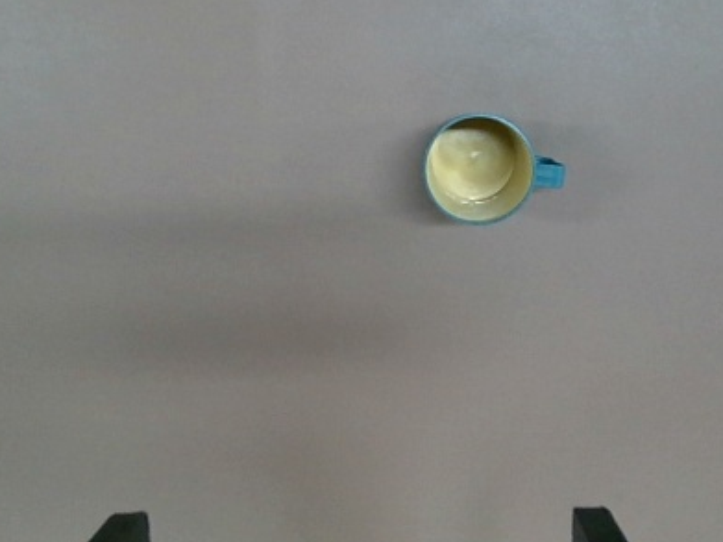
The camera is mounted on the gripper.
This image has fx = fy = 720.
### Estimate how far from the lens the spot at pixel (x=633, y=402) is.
25in

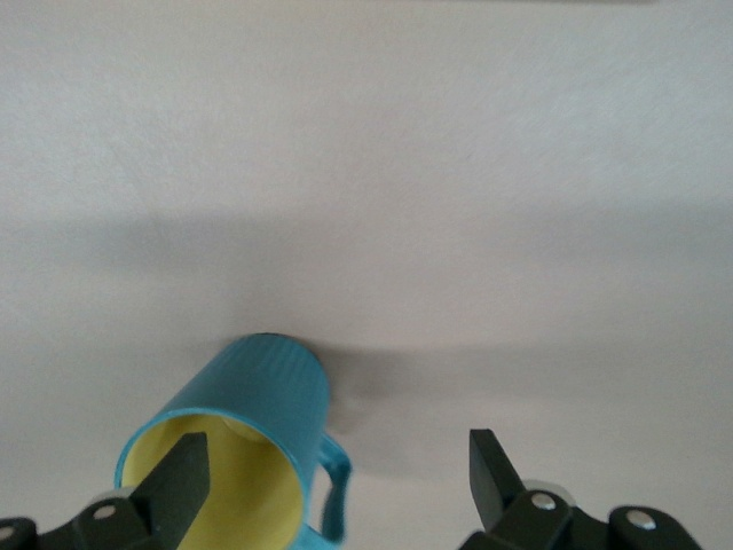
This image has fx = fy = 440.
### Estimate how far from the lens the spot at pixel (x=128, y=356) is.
11in

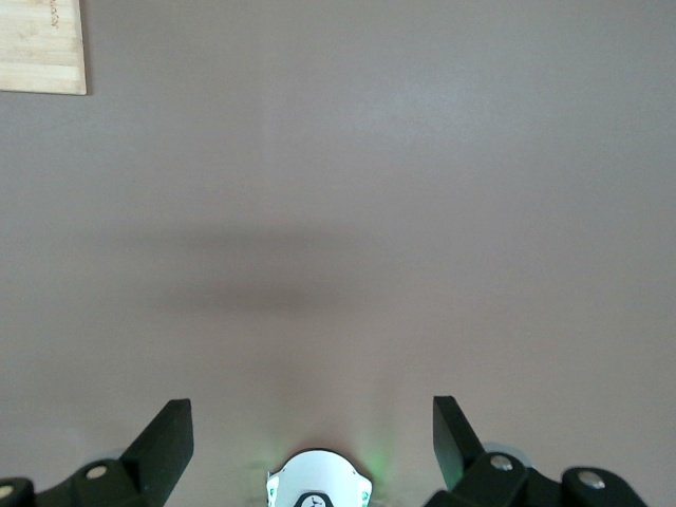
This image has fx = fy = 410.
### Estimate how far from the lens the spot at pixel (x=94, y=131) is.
24in

